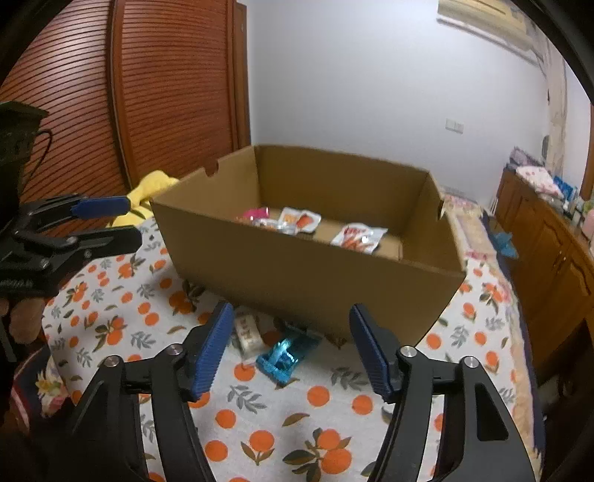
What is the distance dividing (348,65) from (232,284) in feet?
6.606

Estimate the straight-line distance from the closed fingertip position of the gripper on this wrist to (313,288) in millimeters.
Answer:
56

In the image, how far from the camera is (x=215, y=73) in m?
0.876

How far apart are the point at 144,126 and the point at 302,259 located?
894mm

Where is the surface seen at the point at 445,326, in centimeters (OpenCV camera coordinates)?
(18.6, 9.7, 21.7)

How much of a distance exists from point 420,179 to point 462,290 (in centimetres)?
17.6

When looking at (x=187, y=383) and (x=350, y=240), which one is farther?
(x=350, y=240)

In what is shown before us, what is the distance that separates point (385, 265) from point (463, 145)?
6.806 feet

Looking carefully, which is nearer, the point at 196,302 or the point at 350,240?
the point at 196,302

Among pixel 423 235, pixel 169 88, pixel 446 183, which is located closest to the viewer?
pixel 423 235

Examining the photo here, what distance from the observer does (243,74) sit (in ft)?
5.465

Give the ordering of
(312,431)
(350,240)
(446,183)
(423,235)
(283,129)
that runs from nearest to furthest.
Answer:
1. (312,431)
2. (423,235)
3. (350,240)
4. (446,183)
5. (283,129)

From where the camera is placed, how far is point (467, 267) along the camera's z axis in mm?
292

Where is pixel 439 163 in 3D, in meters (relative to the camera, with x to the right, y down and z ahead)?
(1.297, -0.722, 1.598)

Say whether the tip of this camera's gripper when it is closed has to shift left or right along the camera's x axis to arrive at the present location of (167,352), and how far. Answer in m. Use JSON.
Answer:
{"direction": "left", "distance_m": 0.047}

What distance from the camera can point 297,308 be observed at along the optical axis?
0.697 ft

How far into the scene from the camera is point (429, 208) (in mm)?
245

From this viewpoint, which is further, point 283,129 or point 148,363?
point 283,129

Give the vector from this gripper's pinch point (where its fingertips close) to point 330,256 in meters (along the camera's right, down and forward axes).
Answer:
(0.026, -0.030, 0.024)

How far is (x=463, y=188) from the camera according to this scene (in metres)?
1.606

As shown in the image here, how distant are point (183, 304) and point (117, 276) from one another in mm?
149

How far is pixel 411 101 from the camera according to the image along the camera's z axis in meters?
1.401

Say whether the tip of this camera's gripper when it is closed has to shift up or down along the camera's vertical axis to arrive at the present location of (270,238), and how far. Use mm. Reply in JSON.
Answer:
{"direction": "up", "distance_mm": 42}

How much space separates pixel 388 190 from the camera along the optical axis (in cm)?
32.9

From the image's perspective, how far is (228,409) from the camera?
0.159m

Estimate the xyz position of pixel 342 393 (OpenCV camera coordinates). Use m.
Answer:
(0.047, 0.134, 0.172)

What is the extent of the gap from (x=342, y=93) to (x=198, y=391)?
2.096 meters
